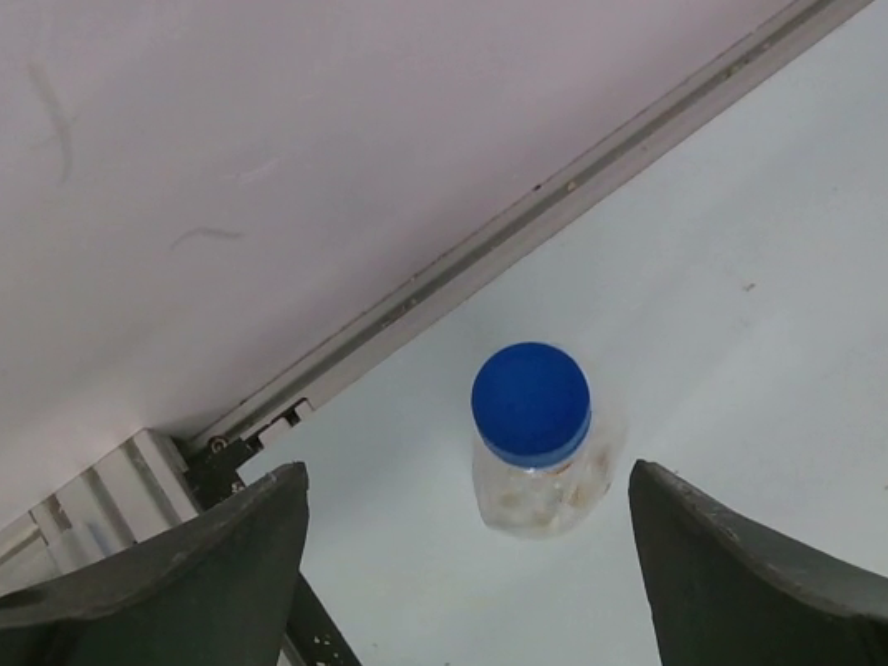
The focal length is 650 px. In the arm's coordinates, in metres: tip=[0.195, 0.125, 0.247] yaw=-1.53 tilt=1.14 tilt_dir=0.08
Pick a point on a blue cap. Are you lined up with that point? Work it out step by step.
Blue cap: at (530, 405)
Spot straight below the gripper: (509, 537)
Error right in the picture ≈ 0.015 m
Error up in the picture ≈ 0.019 m
Picture right, in the arm's axes = (cos(yaw), sin(yaw)) = (cos(-1.53), sin(-1.53)) = (0.041, -0.999)
Picture up, in the arm's axes = (-sin(yaw), cos(yaw)) = (0.999, 0.041)
Move = error right × picture right + error up × picture up = 0.015 × (0.041, -0.999) + 0.019 × (0.999, 0.041) = (0.020, -0.014) m
Goal = tip + move = (0.195, 0.125) + (0.020, -0.014) = (0.215, 0.111) m
Length of the move = √(0.020² + (-0.014)²) = 0.024 m
Lined up (within 0.02 m)? 0.024 ≥ 0.02, so no
